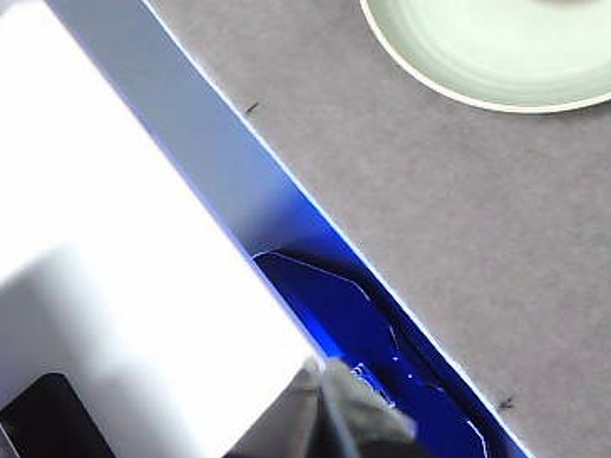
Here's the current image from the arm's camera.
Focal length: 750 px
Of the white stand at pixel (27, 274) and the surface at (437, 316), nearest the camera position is the surface at (437, 316).
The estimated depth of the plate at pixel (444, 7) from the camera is 42.6 cm.
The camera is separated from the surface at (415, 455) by 9.6 cm.
